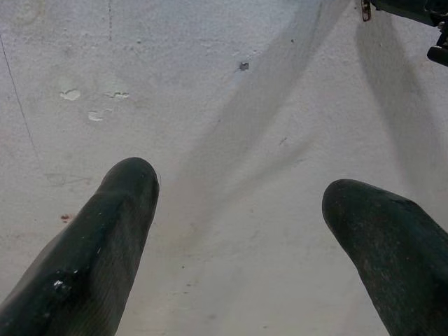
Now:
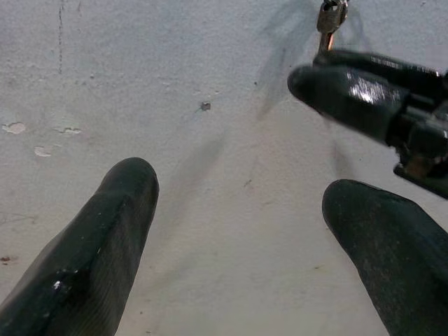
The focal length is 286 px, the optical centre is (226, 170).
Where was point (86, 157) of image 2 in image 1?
[134, 120]
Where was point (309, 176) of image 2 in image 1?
[342, 133]
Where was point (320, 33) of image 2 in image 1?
out of view
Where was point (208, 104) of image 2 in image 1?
[247, 64]
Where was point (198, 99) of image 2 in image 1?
[237, 59]
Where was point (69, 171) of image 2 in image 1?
[119, 133]
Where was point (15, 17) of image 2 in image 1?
out of view
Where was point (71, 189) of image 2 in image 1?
[120, 151]
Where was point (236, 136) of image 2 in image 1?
[273, 94]
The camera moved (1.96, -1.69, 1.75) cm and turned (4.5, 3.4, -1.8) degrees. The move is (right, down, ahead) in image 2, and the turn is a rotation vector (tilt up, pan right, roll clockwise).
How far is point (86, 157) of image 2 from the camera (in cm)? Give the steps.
Same point in image 1: (134, 120)
Lens distortion: small
Corrected for the turn = (134, 120) rotated by (-4.5, -3.4, 1.8) degrees = (117, 139)
Shift in x = 117 - 86 = 31 px
Pixels from centre = 117 - 226 = -109 px
Depth = (focal length * move right - pixels from centre * move ahead) / shift = (286 * 1.96 - (-109) * 1.75) / 31 = (560.56 - (-190.75)) / 31 = 751.31 / 31 = 24.2 cm
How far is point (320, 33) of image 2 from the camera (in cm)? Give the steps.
Same point in image 1: out of view, so can't triangulate
Depth: about 20.4 cm
